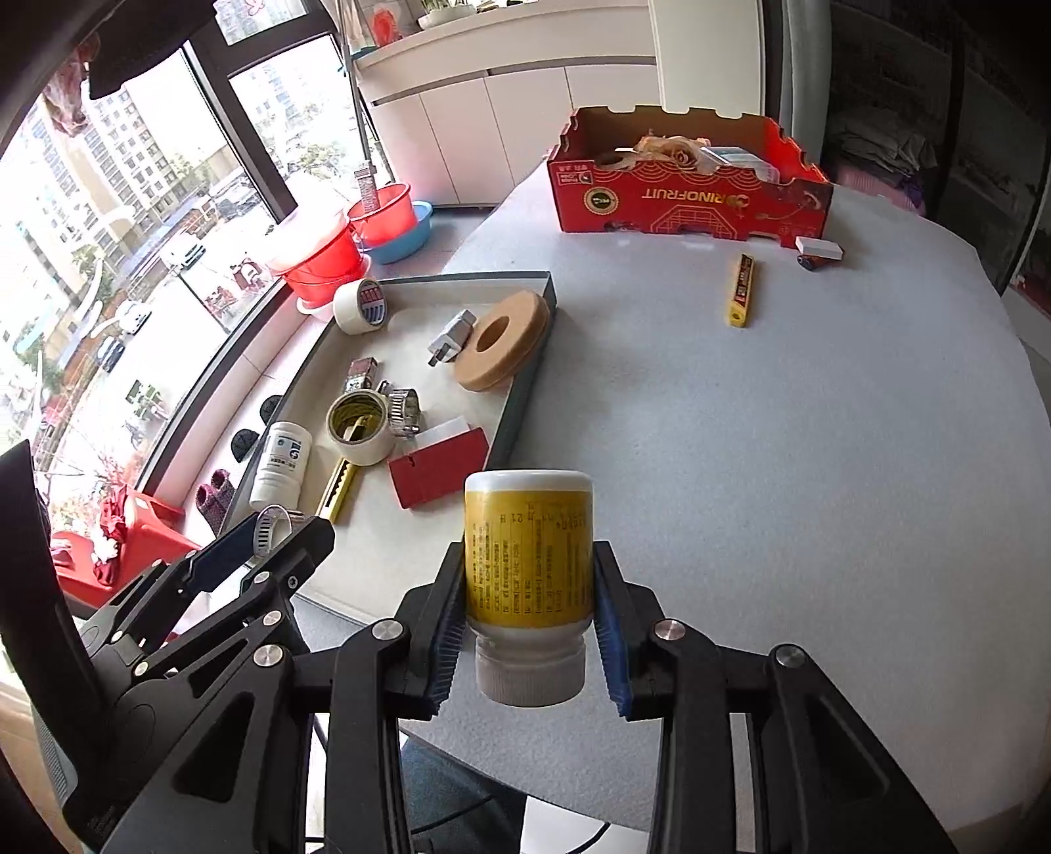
(1) Tell me the distance from the camera to the red carton @ (655, 197).
(a) 16.7 centimetres
(b) 11.9 centimetres
(c) 32.7 centimetres
(d) 23.3 centimetres
Solution: c
(2) In the real world, how wide is the white jar @ (527, 523)?
(a) 1.6 centimetres
(b) 3.2 centimetres
Solution: b
(3) Is the white jar @ (527, 523) nearer the camera than the tape roll @ (374, 446), or is it the reverse?
(a) the tape roll
(b) the white jar
Solution: b
